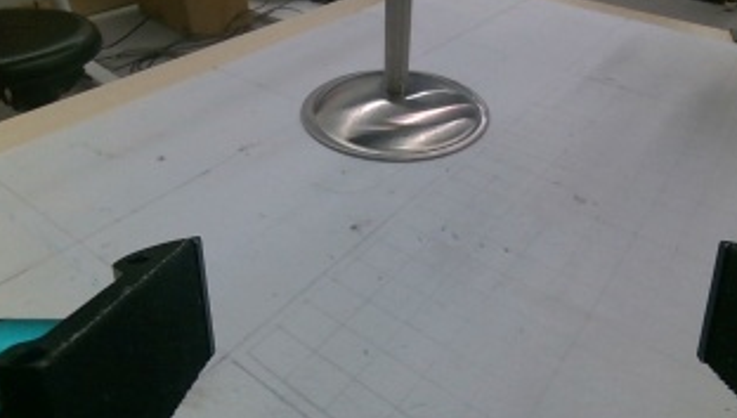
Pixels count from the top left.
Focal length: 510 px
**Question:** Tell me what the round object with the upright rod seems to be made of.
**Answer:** It seems to be made of shiny metal.

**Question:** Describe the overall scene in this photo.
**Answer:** A shiny round object with an upright rod or handle rests on a pale tabletop marked with faint grid lines and small dark specks. Two dark gripper fingers show at the left and right edges. Beyond the table's far edge are a dark round seat, some cables and a brown box-like object.

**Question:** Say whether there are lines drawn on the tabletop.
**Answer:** Yes, faint grid lines.

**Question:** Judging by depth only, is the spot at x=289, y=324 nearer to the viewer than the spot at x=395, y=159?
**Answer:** yes

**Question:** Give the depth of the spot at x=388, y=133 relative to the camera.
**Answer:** ~382 mm

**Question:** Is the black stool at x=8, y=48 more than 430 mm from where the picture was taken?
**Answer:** yes

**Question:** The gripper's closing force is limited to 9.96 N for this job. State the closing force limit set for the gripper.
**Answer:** The closing force limit is 9.96 N.

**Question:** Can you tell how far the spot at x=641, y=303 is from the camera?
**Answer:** ~255 mm

